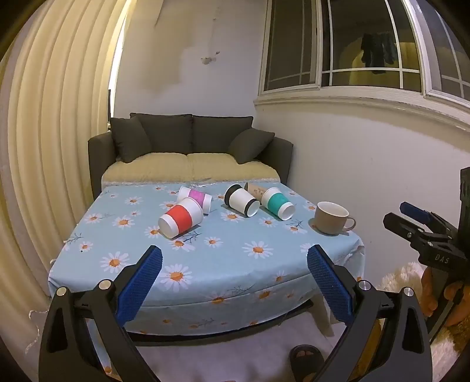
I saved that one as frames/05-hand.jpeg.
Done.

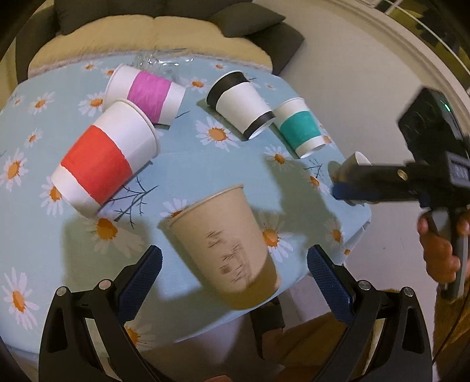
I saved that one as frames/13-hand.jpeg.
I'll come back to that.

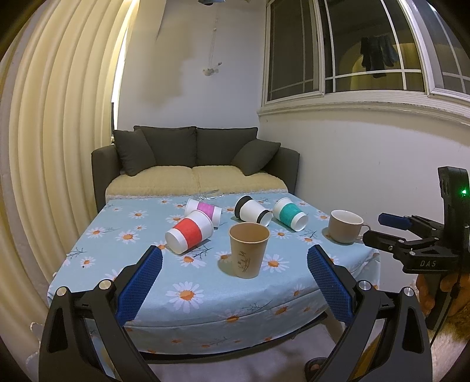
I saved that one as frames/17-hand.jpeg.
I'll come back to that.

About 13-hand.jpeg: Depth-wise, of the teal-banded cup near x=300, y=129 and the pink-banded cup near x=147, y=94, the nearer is the pink-banded cup.
